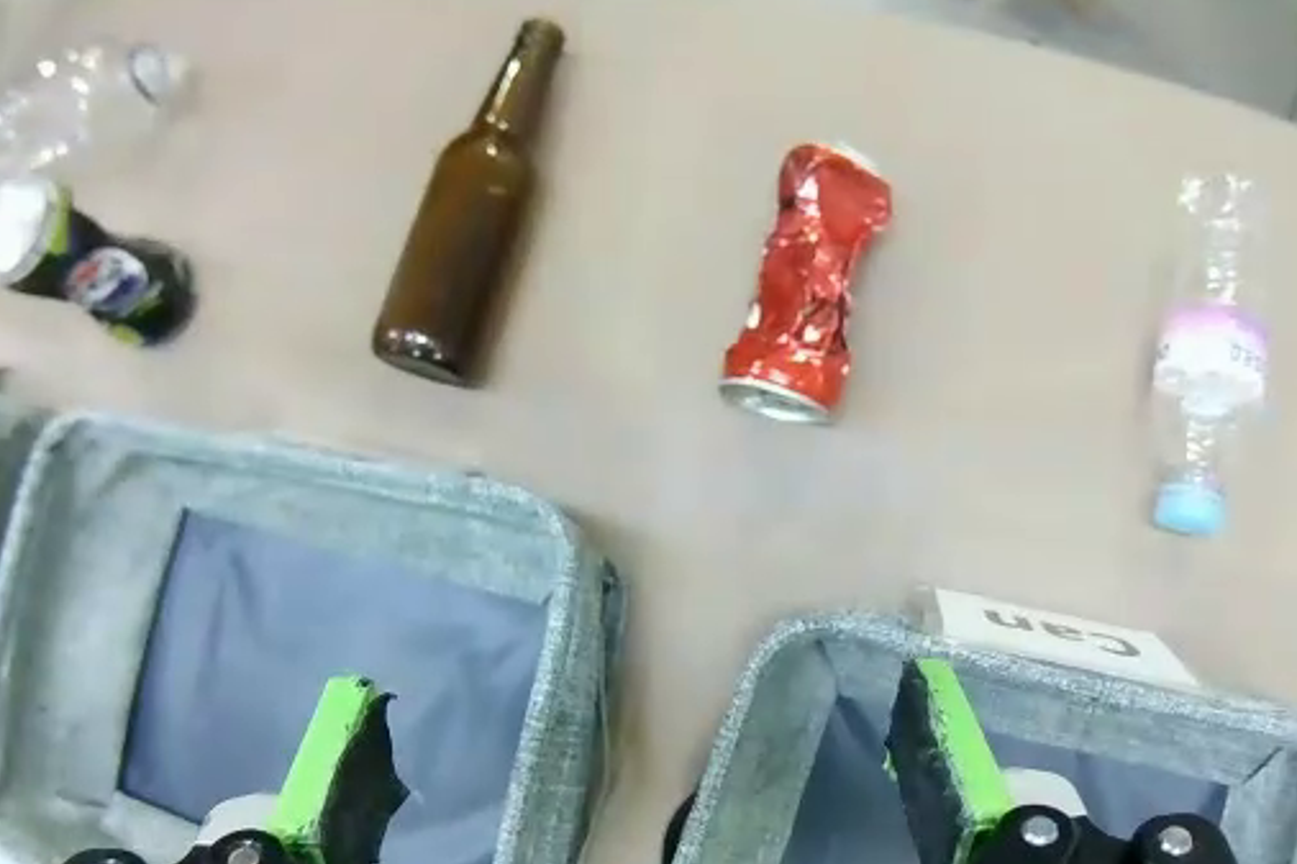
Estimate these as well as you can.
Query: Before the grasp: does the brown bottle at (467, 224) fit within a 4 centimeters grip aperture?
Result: No.
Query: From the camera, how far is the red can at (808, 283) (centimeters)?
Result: 39.3 centimeters.
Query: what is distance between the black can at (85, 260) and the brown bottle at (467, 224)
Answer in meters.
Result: 0.203 meters.
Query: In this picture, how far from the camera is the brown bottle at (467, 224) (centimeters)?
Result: 42.6 centimeters.
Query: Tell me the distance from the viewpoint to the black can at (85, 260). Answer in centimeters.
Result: 42.0 centimeters.
